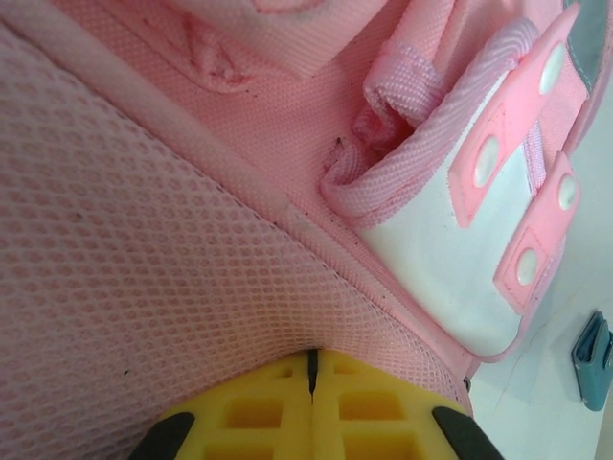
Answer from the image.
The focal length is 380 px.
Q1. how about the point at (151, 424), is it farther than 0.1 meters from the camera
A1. no

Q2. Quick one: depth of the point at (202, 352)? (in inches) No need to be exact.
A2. 3 inches

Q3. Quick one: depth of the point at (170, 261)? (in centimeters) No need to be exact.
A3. 7 centimeters

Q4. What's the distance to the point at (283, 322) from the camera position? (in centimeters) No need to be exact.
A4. 8 centimeters

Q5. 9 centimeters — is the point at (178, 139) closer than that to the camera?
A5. yes

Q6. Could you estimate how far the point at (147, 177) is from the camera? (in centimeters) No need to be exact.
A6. 6 centimeters

